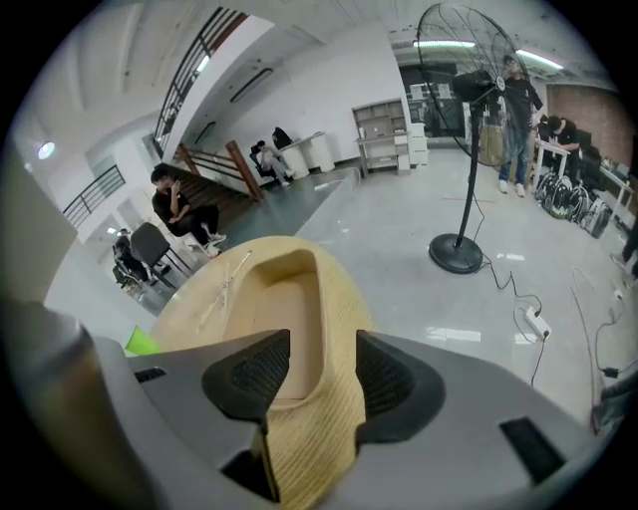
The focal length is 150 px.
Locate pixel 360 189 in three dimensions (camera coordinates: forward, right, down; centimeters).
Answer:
(244.8, 64.4, -117.7)

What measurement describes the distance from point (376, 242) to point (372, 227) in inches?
10.21

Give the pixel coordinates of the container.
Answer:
[289, 299]

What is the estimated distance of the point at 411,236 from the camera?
1.290m

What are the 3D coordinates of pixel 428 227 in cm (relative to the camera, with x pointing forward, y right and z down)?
(129.4, 102.9, -29.4)

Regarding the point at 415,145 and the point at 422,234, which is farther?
the point at 415,145

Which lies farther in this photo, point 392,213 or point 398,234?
point 392,213

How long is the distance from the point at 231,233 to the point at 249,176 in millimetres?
1487

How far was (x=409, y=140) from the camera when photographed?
2.055 metres

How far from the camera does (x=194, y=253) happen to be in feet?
6.071

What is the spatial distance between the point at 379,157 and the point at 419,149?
0.944 metres

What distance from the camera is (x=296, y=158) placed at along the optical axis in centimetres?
307.1

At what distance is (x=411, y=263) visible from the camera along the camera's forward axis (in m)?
1.090

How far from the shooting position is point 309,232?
150.0 centimetres

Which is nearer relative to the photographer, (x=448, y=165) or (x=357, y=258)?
(x=357, y=258)

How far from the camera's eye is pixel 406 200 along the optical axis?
1.761 metres

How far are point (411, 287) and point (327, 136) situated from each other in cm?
346.6

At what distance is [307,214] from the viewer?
1597mm
